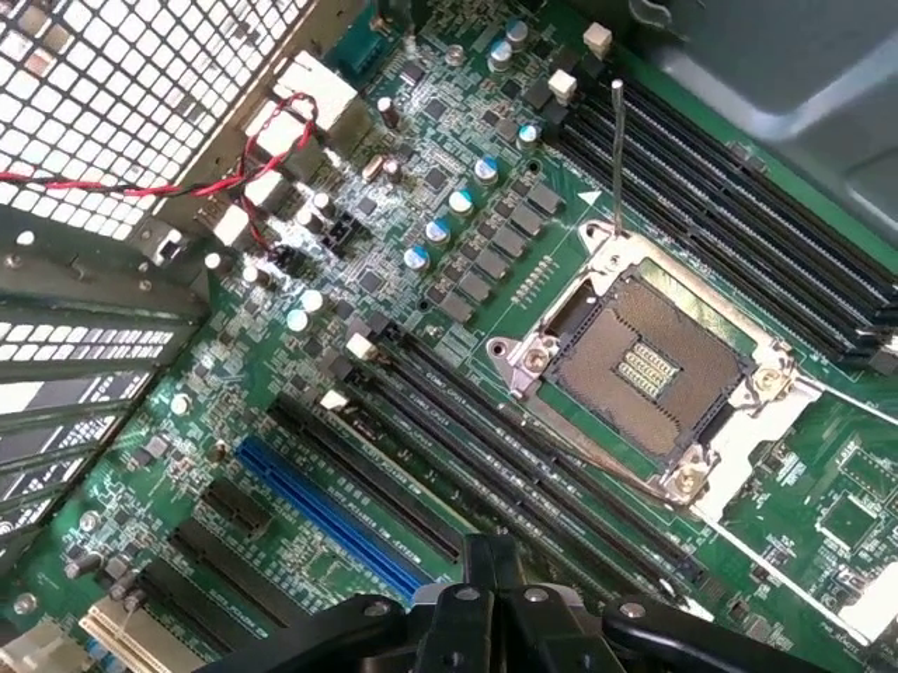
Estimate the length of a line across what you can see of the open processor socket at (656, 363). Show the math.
Actual size ≈ 7.8 cm
Edge pixels: (584, 454), (716, 290)
Size in the image = sqrt((716 - 584)^2 + (454 - 290)^2) = 211 px
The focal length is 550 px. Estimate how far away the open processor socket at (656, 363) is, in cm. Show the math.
Distance = focal length * actual size / size in the image = 550 * 7.8 / 211 = 20.3 cm
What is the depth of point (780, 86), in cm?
18.0
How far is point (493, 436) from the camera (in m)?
0.206
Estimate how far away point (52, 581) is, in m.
0.216
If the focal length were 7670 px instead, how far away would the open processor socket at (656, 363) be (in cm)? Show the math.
Distance = focal length * actual size / size in the image = 7670 * 7.8 / 211 = 283.5 cm
